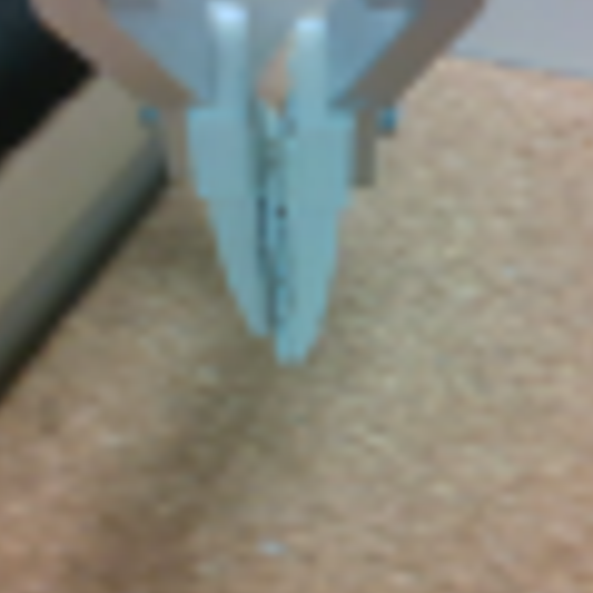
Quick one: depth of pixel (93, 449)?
About 32.2 centimeters

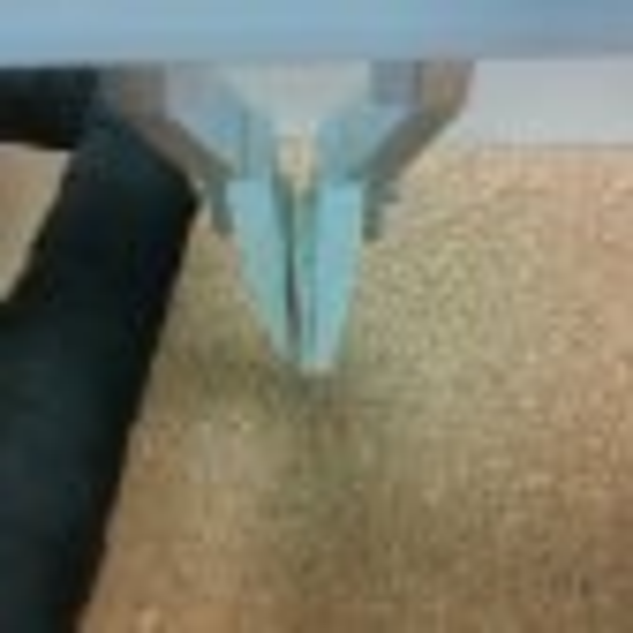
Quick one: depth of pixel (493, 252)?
About 36.4 centimeters

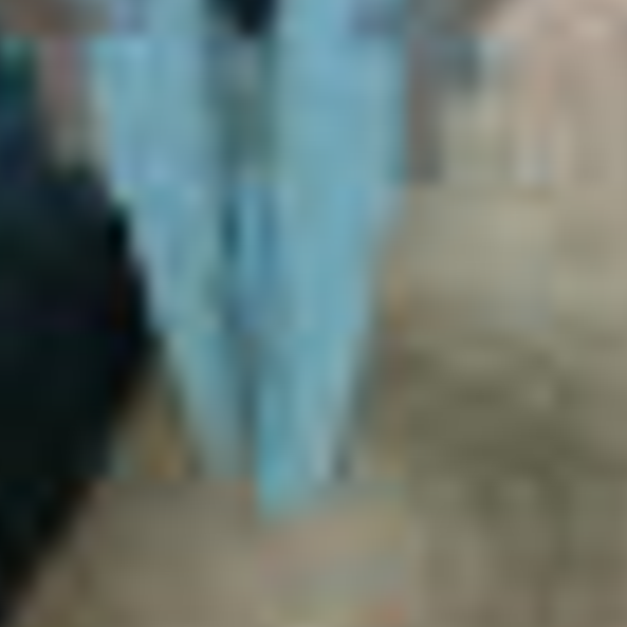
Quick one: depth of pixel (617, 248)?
About 38.4 centimeters

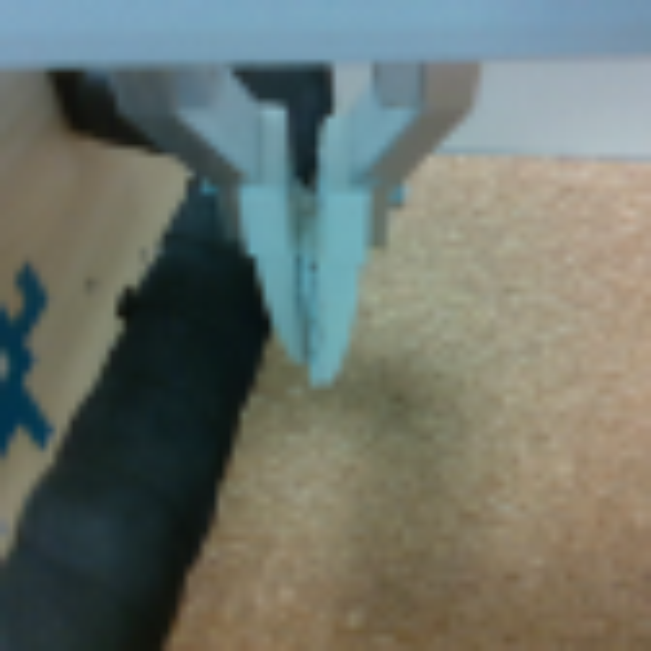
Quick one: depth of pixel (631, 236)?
About 37.9 centimeters

